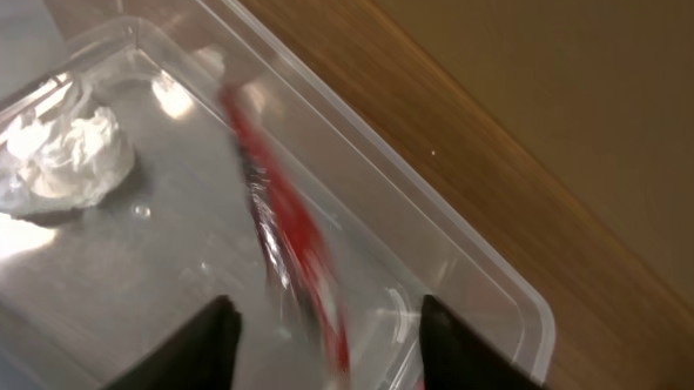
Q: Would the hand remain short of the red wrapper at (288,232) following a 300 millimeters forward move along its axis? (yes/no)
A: No.
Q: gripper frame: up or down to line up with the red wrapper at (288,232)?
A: Down.
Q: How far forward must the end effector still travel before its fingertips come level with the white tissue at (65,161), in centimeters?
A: 10 centimeters.
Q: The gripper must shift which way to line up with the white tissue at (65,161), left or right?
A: Left.
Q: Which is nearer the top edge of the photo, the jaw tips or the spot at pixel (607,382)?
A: The jaw tips.
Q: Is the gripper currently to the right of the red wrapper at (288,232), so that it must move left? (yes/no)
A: Yes.
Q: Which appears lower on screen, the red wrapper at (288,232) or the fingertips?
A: The fingertips.
